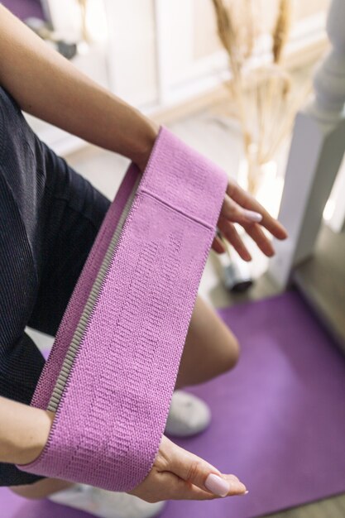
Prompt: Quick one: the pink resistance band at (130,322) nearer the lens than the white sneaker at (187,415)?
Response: yes

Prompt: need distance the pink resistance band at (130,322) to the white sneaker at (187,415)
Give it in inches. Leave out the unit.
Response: 15.4

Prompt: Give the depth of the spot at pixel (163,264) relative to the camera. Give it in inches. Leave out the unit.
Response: 27.6

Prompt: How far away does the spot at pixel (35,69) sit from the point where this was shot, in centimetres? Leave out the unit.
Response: 70.6

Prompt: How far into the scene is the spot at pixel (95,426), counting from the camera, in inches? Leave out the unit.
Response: 23.7

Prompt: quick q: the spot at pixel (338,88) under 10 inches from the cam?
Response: no

